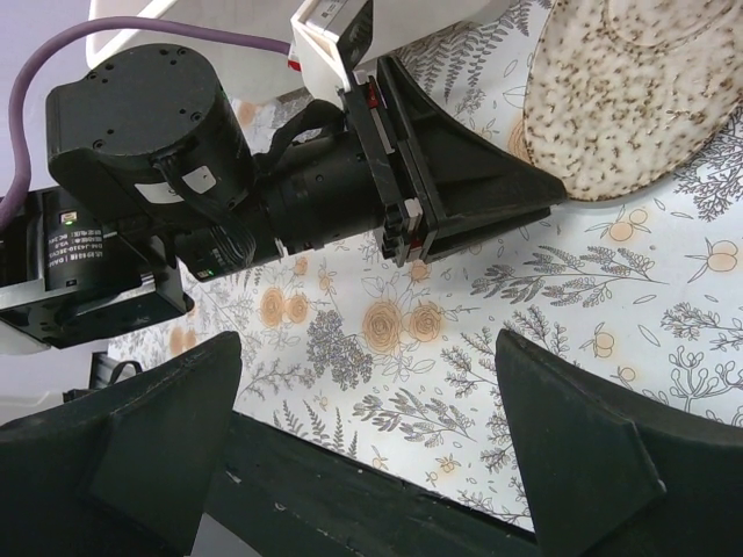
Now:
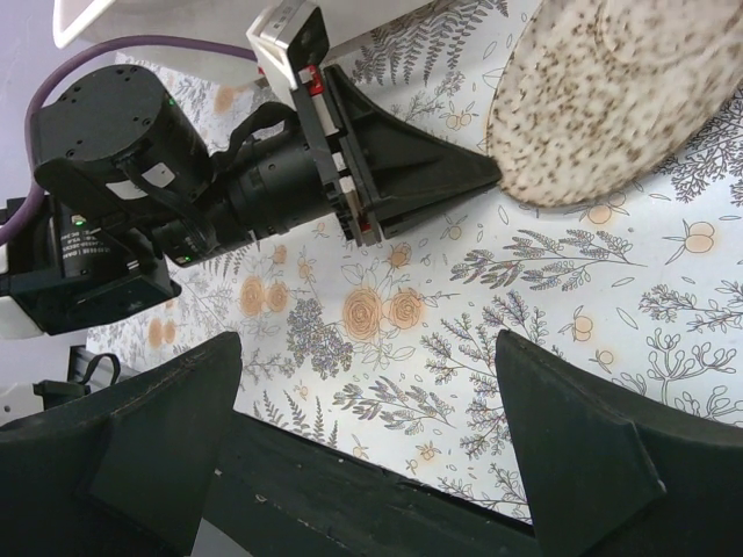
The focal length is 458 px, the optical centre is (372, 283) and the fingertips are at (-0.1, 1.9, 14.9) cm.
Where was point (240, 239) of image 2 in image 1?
[273, 254]
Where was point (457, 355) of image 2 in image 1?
[478, 369]
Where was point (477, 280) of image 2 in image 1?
[497, 295]
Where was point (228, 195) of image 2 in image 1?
[265, 203]
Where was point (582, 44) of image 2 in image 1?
[597, 47]
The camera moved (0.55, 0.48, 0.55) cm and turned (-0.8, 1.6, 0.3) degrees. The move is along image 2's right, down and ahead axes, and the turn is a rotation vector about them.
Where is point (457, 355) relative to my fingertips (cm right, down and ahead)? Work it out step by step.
Same point in image 1: (478, 369)
Lens distortion: small
With the camera's turn undone = (478, 369) rotated by (0.8, -1.6, -0.3) degrees = (465, 361)
Disparity in x = 465 − 457 = 8 px, too small to triangulate
Depth by eye ≈ 29.3 cm
Right of the camera = (x − centre x) × depth / focal length = (457 − 372) × 29.3 / 458 = 5.4 cm
Down from the camera = (y − centre y) × depth / focal length = (355 − 283) × 29.3 / 458 = 4.6 cm
From the fingertips = (right, down, depth) − fingertips = (5.4, 4.6, 29.3) − (-0.1, 1.9, 14.9) = (5.5, 2.7, 14.4) cm
Is that point where the fingertips would close? no
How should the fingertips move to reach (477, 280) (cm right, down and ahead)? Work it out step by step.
Same point in image 1: (497, 295)
Lens distortion: small
With the camera's turn undone = (497, 295) rotated by (0.8, -1.6, -0.3) degrees = (483, 288)
Disparity in y = 288 − 280 = 8 px, too small to triangulate
Depth by eye ≈ 28.8 cm
Right of the camera = (x − centre x) × depth / focal length = (477 − 372) × 28.8 / 458 = 6.6 cm
Down from the camera = (y − centre y) × depth / focal length = (280 − 283) × 28.8 / 458 = -0.2 cm
From the fingertips = (right, down, depth) − fingertips = (6.6, -0.2, 28.8) − (-0.1, 1.9, 14.9) = (6.7, -2.1, 13.9) cm
Is that point where the fingertips would close? no
